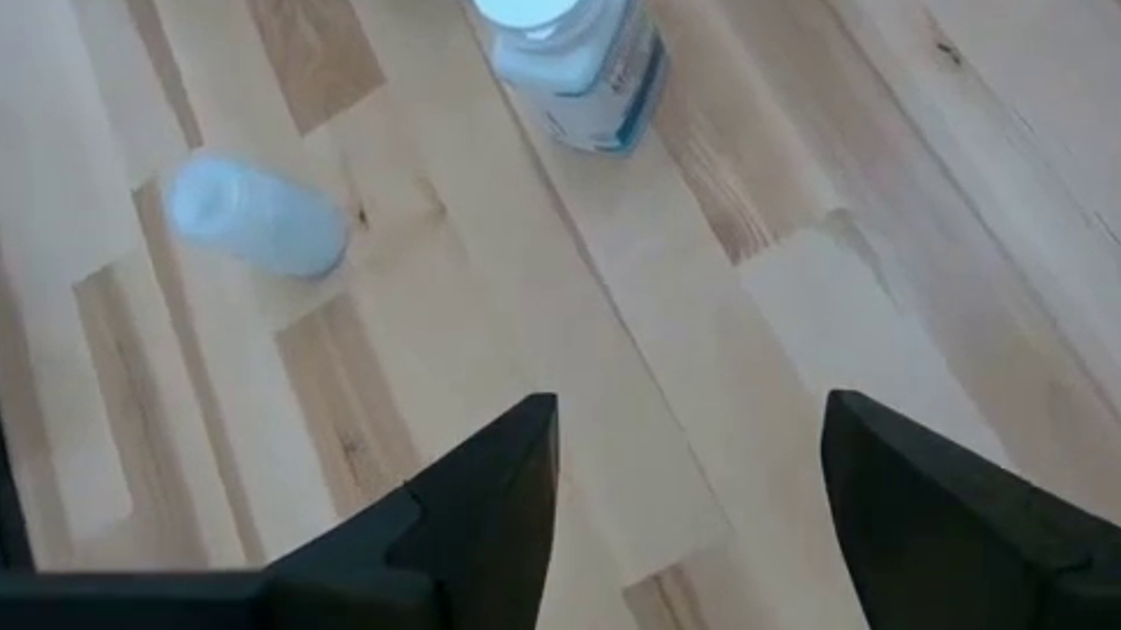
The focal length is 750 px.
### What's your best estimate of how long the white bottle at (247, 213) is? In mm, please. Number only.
67

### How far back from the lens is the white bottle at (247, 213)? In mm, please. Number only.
261

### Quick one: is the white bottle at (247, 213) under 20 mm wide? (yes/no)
No.

